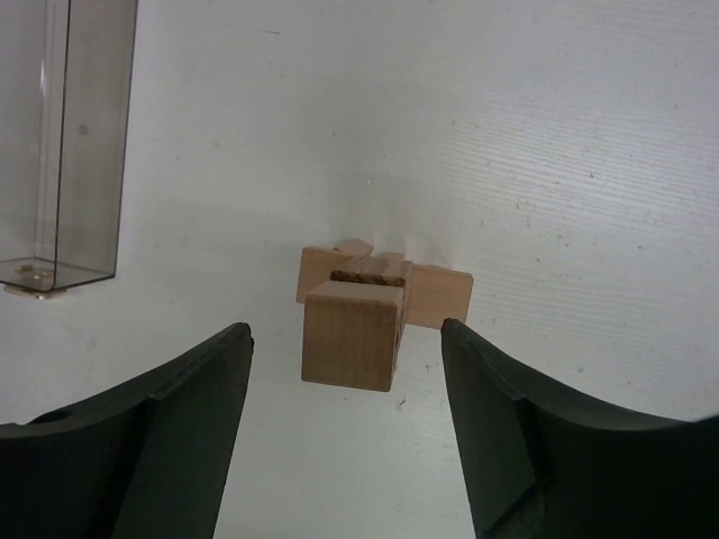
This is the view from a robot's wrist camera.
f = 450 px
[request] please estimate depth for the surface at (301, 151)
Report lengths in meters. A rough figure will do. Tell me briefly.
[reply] 0.31 m, roughly.
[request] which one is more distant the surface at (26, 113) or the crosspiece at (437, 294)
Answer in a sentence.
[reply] The surface at (26, 113), it's more distant.
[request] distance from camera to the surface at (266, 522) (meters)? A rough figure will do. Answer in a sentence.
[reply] It's roughly 0.36 m from the lens.
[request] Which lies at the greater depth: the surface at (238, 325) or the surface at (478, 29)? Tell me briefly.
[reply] the surface at (478, 29)
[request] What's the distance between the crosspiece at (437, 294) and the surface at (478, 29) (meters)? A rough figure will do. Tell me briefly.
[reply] Somewhere around 0.18 m.
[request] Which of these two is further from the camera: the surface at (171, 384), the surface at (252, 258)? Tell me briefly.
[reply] the surface at (252, 258)
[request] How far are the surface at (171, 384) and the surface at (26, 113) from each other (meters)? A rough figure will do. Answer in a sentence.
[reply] The distance is about 0.37 m.
